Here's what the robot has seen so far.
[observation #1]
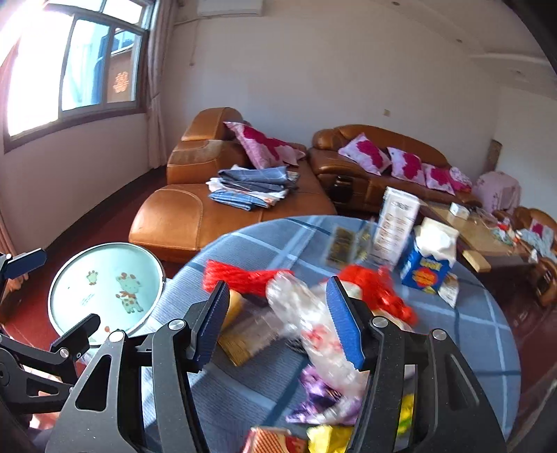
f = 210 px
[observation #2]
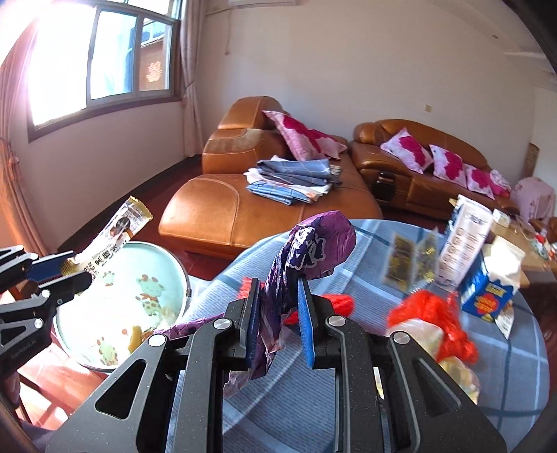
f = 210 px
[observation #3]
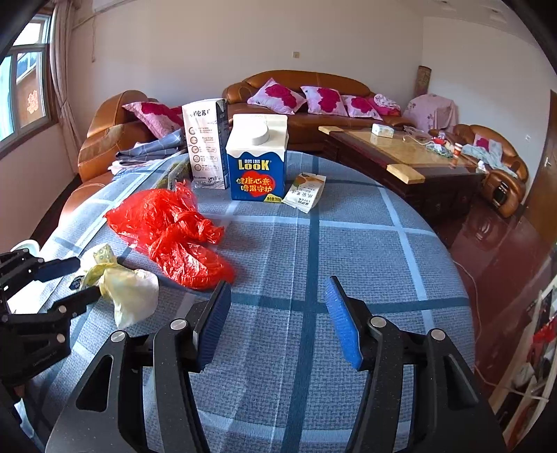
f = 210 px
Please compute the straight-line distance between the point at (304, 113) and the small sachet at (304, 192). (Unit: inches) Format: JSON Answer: {"result_in": 78.2}
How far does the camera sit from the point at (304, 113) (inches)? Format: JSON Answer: {"result_in": 75.1}
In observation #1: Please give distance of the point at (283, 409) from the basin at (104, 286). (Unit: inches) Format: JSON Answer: {"result_in": 15.6}
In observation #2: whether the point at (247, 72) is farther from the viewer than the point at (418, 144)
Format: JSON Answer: {"result": true}
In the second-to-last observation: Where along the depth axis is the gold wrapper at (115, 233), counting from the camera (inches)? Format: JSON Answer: {"result_in": 6.0}
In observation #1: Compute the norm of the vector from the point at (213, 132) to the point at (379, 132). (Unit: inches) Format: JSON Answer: {"result_in": 76.1}
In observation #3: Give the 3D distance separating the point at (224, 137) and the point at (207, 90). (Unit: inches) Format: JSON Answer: {"result_in": 95.4}
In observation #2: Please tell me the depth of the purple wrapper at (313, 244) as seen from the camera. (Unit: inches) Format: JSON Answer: {"result_in": 4.6}
